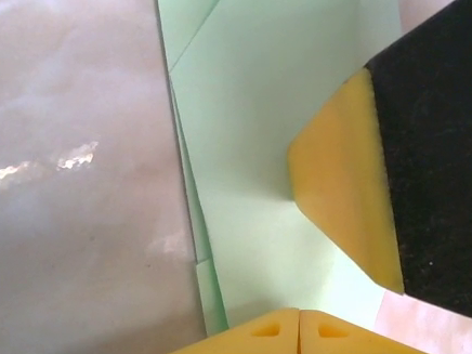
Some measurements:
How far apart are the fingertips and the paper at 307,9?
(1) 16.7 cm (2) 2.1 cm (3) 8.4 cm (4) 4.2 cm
3

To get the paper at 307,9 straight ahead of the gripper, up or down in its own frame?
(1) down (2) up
2

